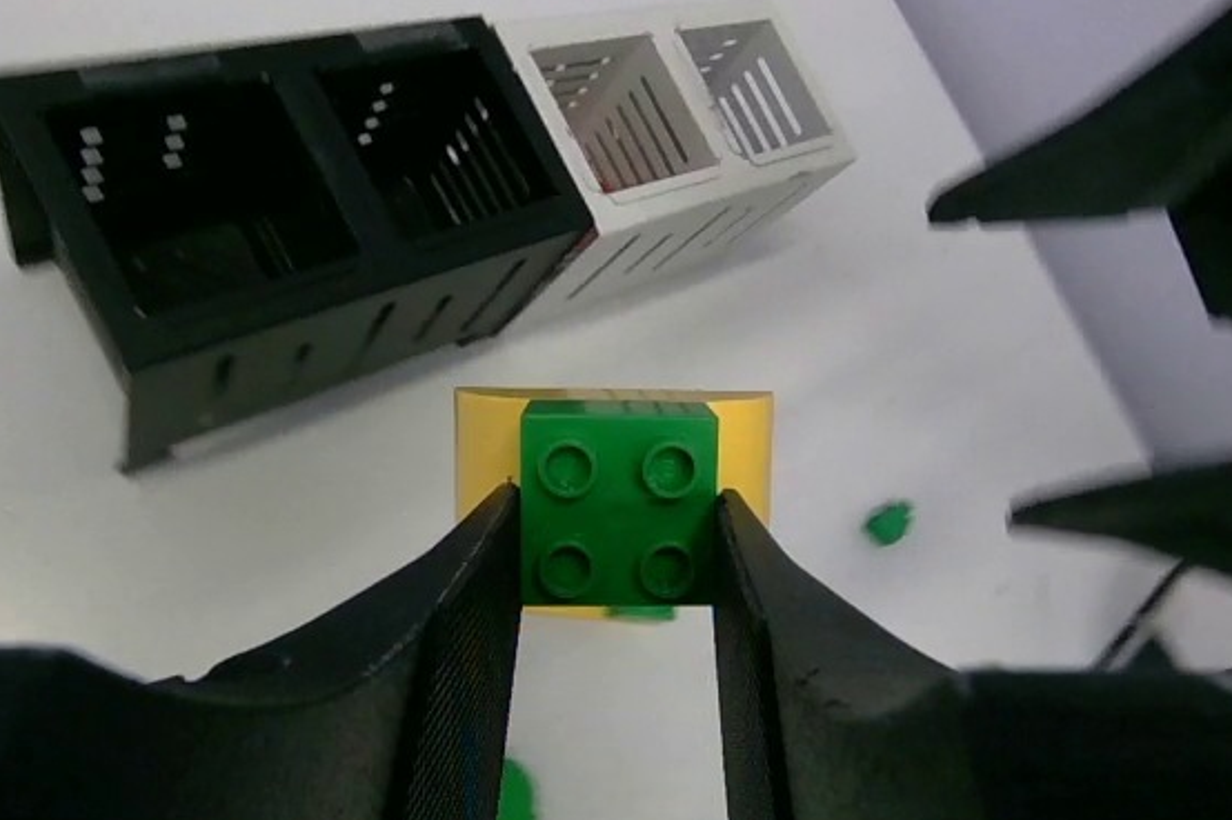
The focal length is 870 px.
Prompt: Is the black bin at (x=272, y=223)'s pixel x-coordinate less than half the image width?
Response: yes

Prompt: Of the two upright gridlines in a rule-of-thirds overlay, which one, right or left, is closer to the black bin at (x=272, y=223)?
Response: left

